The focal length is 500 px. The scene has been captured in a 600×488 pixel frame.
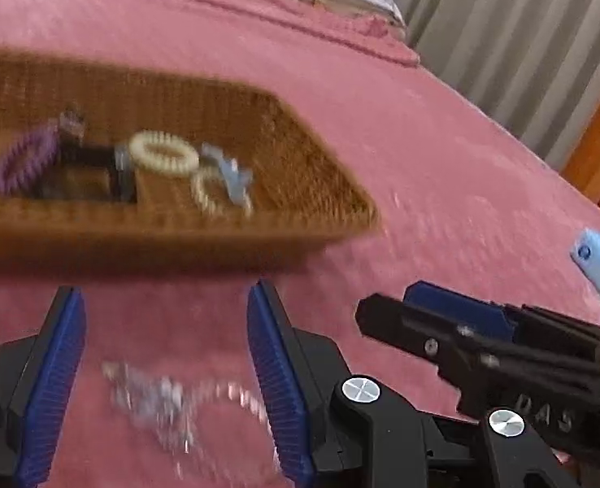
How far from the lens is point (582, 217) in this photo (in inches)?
37.79

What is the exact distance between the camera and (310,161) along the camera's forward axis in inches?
15.44

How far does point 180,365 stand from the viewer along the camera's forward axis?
24.8 cm

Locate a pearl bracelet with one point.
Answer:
[218, 198]

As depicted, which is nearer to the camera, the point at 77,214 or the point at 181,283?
the point at 77,214

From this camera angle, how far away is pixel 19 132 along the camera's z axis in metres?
0.313

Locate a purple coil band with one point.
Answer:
[23,161]

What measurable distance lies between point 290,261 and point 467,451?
0.271 meters

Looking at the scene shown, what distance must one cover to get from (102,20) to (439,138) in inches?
23.56

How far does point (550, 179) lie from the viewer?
1082mm

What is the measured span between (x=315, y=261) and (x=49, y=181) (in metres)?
0.203

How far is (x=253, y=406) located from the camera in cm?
25.1

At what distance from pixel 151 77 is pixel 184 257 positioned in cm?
16.5

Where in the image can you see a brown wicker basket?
(153,242)

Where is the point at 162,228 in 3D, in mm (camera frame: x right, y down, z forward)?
(-65, -7, 232)

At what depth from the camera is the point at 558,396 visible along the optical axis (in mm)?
134

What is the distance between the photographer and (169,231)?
23.5 centimetres

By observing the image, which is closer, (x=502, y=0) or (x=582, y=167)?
(x=582, y=167)

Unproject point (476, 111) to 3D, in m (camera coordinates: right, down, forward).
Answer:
(0.522, -0.355, 1.346)

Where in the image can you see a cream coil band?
[165, 153]

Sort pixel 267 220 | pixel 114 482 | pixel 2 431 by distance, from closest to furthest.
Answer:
pixel 2 431, pixel 114 482, pixel 267 220
